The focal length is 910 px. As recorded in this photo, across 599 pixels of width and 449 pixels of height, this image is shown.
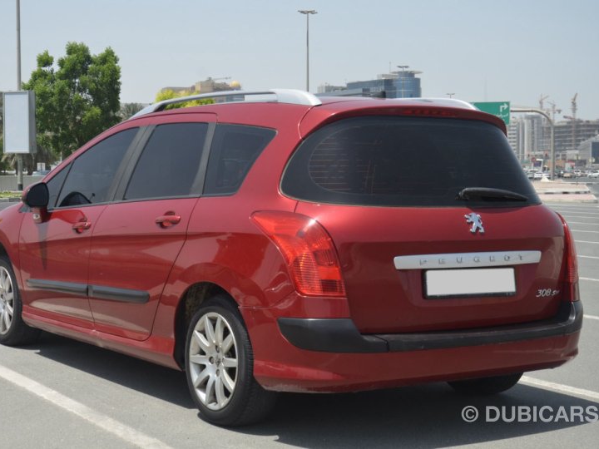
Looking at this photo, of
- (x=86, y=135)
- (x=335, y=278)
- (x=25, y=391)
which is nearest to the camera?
(x=335, y=278)

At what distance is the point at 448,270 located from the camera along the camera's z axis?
169 inches

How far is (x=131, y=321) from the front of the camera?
525 cm

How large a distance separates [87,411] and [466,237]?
7.31 ft

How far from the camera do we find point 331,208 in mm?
4195

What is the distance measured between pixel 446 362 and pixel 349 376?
0.49 m

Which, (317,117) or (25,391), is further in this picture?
(25,391)

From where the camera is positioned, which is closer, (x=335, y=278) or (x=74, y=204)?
(x=335, y=278)

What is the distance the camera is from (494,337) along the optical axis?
171 inches

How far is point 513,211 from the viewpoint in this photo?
15.1ft

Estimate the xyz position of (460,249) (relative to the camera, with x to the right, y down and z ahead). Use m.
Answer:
(0.76, 0.12, 4.32)

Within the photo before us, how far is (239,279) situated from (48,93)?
5896 centimetres

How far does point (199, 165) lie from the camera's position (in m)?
5.06

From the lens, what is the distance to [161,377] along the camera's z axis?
5.86 metres

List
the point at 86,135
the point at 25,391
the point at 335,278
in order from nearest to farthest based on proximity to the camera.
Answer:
the point at 335,278 < the point at 25,391 < the point at 86,135

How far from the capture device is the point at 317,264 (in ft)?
13.4

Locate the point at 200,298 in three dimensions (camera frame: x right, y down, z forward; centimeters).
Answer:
(-52, 39, 477)

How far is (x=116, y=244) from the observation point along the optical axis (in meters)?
5.38

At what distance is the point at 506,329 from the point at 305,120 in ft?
4.67

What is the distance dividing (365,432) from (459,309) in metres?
0.79

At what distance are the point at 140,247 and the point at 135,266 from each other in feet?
0.38

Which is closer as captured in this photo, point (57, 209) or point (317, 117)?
point (317, 117)

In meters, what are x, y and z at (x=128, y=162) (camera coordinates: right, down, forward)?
(-1.08, -0.39, 5.71)
